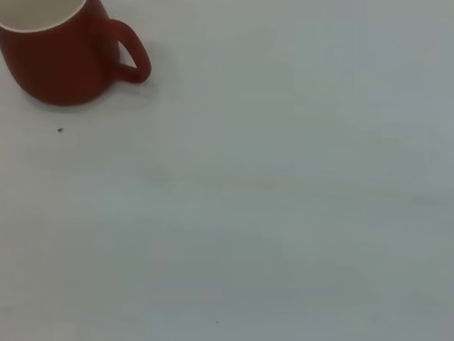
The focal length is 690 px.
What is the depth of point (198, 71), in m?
0.622
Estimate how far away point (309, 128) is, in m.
0.586
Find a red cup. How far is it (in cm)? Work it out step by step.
Pixel: (57, 35)
Endpoints: (4, 55), (108, 16)
Apparent size = sqrt((108 - 4)^2 + (55 - 16)^2) = 111 px
True size ≈ 9.0 cm
Depth = focal length * true size / apparent size = 690 * 9.0 / 111 = 55.9 cm
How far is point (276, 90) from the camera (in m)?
0.608
